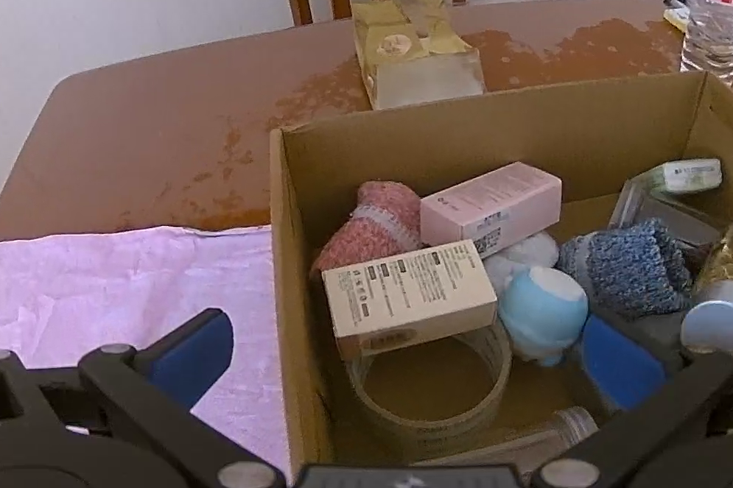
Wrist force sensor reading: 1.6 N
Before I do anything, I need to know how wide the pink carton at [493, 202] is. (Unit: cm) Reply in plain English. Approximately 4.7 centimetres.
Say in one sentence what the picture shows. A gripper is held over an open cardboard box of mixed small items on a brown table.
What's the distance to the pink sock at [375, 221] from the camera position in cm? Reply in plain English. Roughly 31.2 centimetres.
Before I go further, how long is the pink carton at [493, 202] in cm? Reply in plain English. Probably 9.0 centimetres.
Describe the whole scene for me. An open cardboard box full of assorted small items sits on a brown table, next to a light pink cloth. Behind the box are a yellowish bag or package and part of a clear plastic bottle. The dark gripper with blue pads reaches in from the bottom of the view.
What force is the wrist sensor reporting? The wrist sensor is reporting 1.6 N.
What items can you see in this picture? There is an open cardboard box holding small cartons, a roll of tape, rolled fuzzy cloths and a blue and white rounded object, with a pink cloth on the table beside it.
